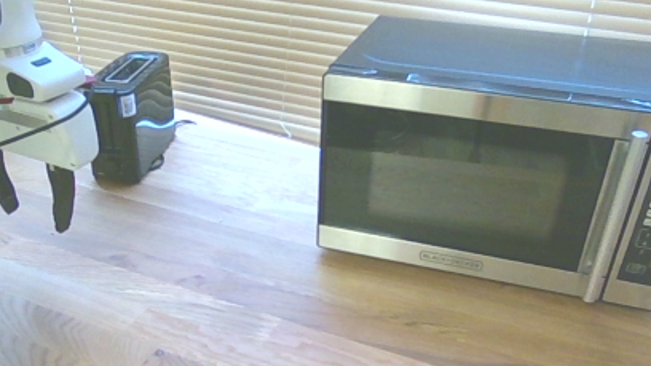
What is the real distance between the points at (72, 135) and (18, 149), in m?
0.088
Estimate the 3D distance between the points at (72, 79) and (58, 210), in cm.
15.8
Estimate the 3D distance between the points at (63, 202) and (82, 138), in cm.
9.9
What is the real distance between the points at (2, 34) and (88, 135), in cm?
12.3
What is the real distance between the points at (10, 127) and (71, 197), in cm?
10.0
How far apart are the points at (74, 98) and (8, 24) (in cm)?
8.9
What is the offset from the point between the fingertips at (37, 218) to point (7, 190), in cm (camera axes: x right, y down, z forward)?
-3.6, -3.2, 0.0
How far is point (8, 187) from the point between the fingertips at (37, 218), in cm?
5.0
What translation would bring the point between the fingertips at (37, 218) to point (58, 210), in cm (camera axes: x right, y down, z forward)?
4.1, -1.0, -4.4
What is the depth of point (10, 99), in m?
0.650
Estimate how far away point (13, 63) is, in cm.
62.0
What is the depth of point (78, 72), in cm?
64.4
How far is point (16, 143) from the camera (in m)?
0.681
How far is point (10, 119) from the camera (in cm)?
67.2
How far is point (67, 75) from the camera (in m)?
0.631
